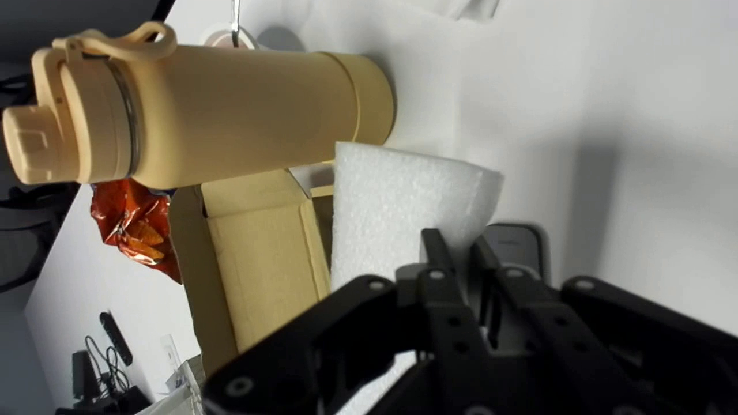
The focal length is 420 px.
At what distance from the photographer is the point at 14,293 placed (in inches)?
95.88

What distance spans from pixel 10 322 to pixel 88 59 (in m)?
3.041

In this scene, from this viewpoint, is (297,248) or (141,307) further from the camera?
(141,307)

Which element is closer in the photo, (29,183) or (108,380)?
(29,183)

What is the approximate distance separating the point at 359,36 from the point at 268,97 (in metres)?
0.144

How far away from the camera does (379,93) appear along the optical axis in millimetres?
356

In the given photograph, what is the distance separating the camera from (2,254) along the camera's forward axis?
85.02 inches

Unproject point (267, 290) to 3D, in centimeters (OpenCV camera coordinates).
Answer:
(-10.8, 8.5, 43.8)

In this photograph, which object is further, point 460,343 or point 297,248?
point 297,248

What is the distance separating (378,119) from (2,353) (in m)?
3.070

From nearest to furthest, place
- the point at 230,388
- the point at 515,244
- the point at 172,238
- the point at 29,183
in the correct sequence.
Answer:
the point at 230,388 < the point at 29,183 < the point at 515,244 < the point at 172,238

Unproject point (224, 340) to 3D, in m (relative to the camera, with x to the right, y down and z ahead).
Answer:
(-0.157, 0.140, 0.448)

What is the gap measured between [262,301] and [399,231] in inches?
11.69

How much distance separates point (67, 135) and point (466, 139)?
259 mm

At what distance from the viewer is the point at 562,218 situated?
297 millimetres

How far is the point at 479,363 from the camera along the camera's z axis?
0.272 ft

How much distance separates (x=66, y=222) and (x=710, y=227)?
155.9 centimetres

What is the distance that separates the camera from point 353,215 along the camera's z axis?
20.3cm

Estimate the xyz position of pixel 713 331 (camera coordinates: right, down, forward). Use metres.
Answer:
(0.081, 0.029, 0.101)

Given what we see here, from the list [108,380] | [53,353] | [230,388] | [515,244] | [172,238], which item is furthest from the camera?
[53,353]

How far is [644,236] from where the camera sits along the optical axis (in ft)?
0.869

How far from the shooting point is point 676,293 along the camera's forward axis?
260 millimetres

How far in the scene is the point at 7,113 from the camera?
213 mm
